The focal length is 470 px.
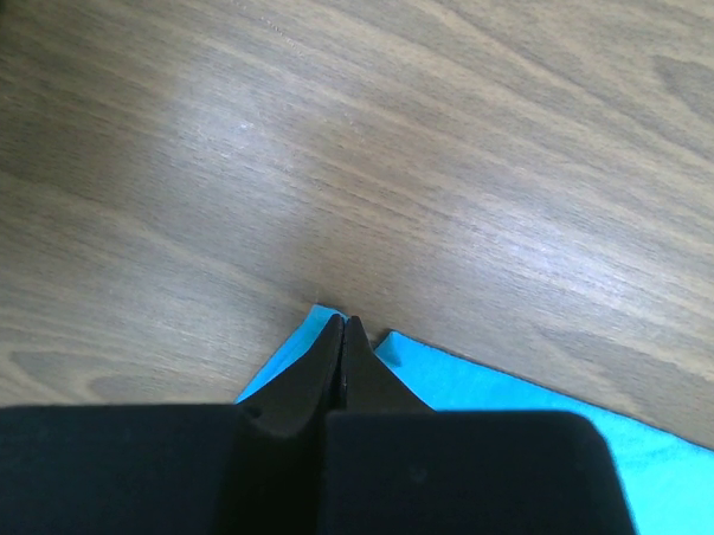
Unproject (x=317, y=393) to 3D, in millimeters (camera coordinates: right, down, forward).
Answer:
(-7, 23, 85)

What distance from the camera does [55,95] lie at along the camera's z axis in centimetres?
14.3

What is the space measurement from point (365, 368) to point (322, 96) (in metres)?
0.089

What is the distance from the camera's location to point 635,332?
0.163 m

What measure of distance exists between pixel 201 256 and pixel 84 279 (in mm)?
40

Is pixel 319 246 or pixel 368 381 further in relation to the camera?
pixel 319 246

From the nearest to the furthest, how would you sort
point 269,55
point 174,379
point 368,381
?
point 368,381 < point 269,55 < point 174,379

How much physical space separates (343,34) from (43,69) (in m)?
0.092

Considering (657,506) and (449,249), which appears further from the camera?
(657,506)

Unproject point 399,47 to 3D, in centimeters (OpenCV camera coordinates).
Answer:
(1.3, -6.8, 14.2)

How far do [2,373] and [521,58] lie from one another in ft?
0.665

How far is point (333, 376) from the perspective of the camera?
0.317 ft

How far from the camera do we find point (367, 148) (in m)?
0.148

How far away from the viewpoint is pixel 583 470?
3.0 centimetres

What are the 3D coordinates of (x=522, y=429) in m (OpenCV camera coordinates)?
(0.012, 0.011, 0.032)

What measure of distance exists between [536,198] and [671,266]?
55mm

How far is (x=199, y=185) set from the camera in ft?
0.489

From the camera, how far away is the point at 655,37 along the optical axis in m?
0.143

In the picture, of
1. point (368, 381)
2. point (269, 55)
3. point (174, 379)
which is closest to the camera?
point (368, 381)

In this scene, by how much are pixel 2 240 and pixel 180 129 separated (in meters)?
0.070

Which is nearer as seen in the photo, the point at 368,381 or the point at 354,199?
the point at 368,381

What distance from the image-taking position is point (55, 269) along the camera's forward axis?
0.154 m

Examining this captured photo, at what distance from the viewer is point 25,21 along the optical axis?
0.453 ft
